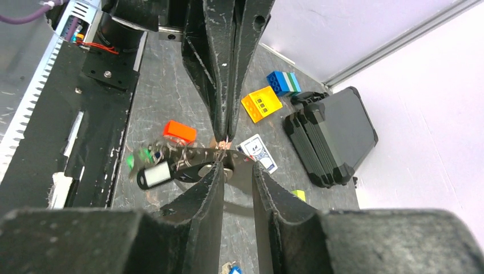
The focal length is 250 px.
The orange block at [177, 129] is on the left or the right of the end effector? Left
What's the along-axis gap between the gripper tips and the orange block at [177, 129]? ~19.6 centimeters
